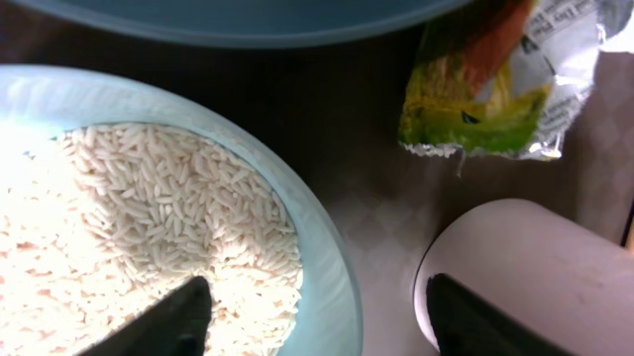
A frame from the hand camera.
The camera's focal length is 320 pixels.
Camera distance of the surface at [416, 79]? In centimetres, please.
8.9

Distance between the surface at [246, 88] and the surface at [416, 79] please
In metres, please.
0.052

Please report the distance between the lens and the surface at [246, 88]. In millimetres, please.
102

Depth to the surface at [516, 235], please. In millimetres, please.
106

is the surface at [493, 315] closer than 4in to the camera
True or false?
True.

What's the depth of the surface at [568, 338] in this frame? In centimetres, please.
7.8

